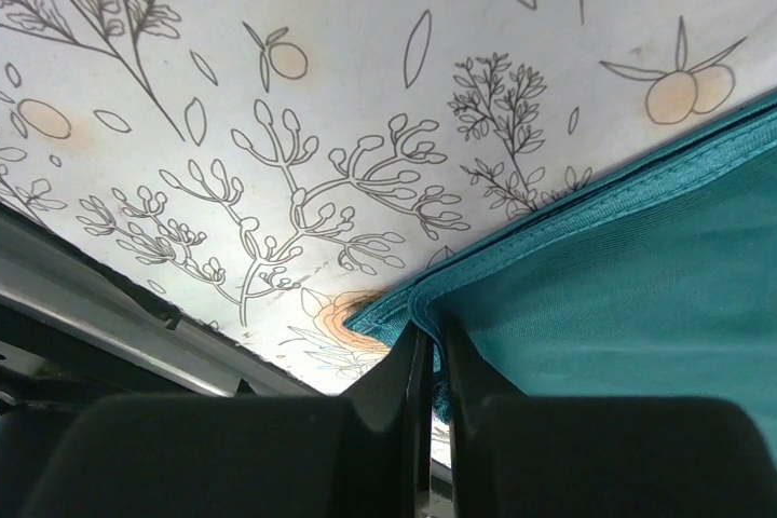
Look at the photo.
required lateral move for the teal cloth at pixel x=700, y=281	Right.
